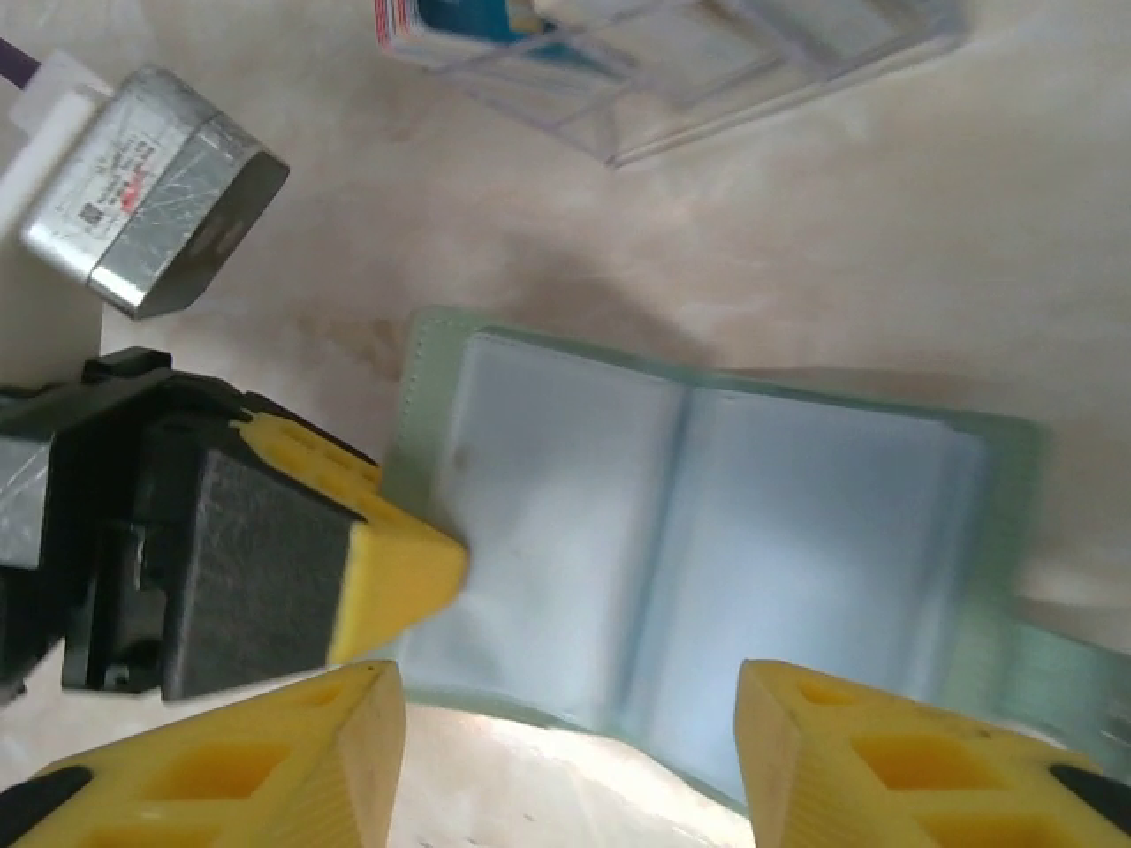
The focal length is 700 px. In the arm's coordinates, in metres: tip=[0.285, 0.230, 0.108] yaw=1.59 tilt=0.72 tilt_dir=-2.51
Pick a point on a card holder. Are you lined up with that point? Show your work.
Card holder: pixel (707, 530)
Spot straight below the gripper: (731, 609)
Error right in the image ≈ -0.006 m
Error up in the image ≈ 0.019 m
Image right, in the arm's axes = (cos(yaw), sin(yaw)) = (cos(1.59), sin(1.59)) = (-0.019, 1.000)
Image up, in the arm's axes = (-sin(yaw), cos(yaw)) = (-1.000, -0.019)
Move = error right × image right + error up × image up = -0.006 × (-0.019, 1.000) + 0.019 × (-1.000, -0.019) = (-0.019, -0.006) m
Target = tip + move = (0.285, 0.230) + (-0.019, -0.006) = (0.266, 0.224) m
Distance to move = √((-0.019)² + (-0.006)²) = 0.01992 m
Lined up (within 0.02 m)? 0.01992 < 0.02, so yes
